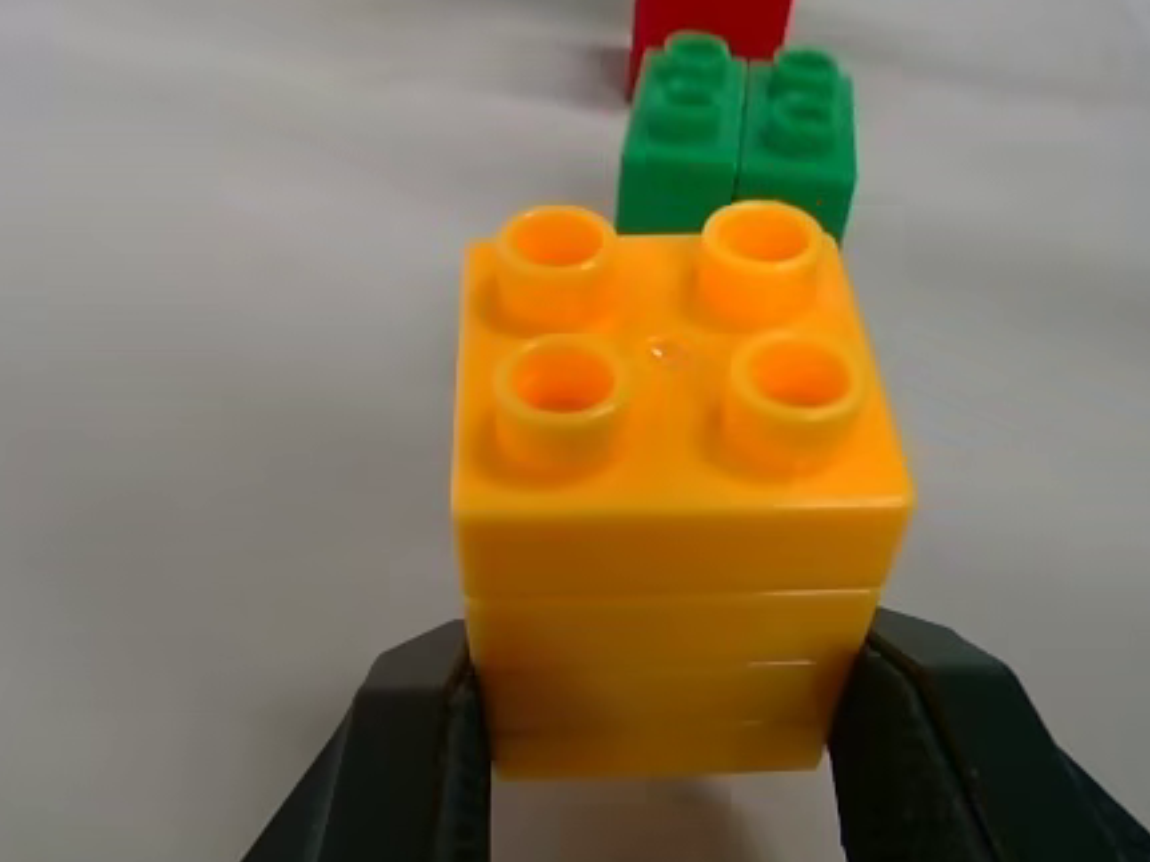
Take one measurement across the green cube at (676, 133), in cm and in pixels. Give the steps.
Actual span ≈ 1.6 cm
Endpoints: (627, 129), (738, 140)
Span in the image = √((738 - 627)² + (140 - 129)²) = 112 px
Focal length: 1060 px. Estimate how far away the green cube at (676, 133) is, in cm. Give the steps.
Depth = focal length × actual span / span in the image = 1060 × 1.6 / 112 = 15.1 cm
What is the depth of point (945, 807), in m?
0.069
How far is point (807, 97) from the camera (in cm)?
14.9
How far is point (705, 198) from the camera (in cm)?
14.5
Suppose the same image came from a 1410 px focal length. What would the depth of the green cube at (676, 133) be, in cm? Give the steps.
Depth = focal length × actual span / span in the image = 1410 × 1.6 / 112 = 20.1 cm
